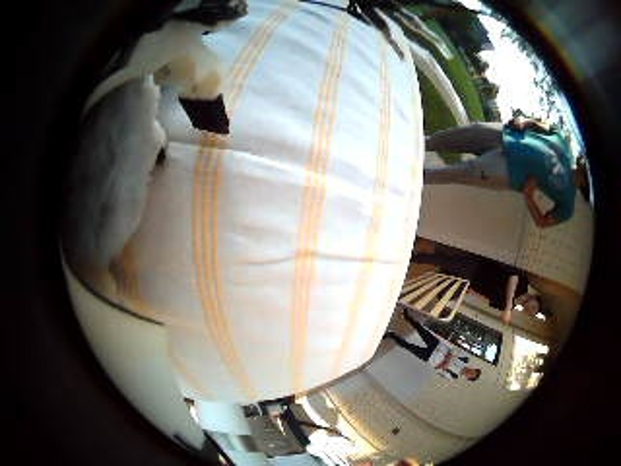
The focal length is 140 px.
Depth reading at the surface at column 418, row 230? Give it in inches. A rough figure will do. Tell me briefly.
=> Around 55 inches.
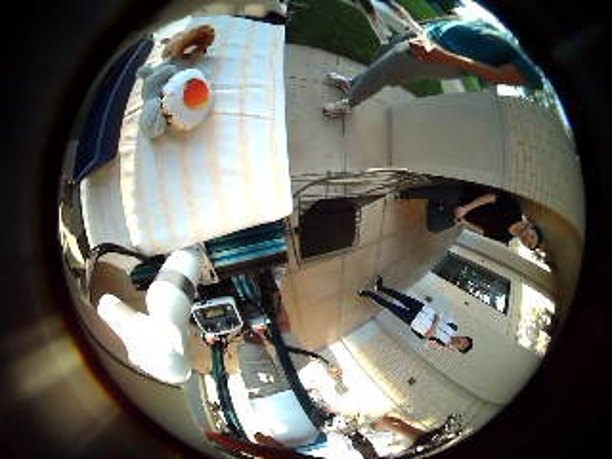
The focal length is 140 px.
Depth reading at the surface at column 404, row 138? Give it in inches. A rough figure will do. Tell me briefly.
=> Around 50 inches.
